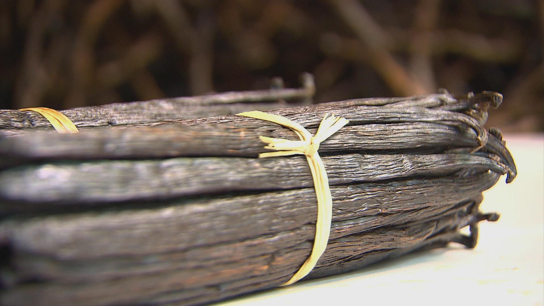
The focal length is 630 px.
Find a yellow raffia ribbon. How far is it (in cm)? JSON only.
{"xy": [315, 169], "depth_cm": 17.0}
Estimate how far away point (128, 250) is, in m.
0.14
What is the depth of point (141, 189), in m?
0.14
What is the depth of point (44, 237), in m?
0.13
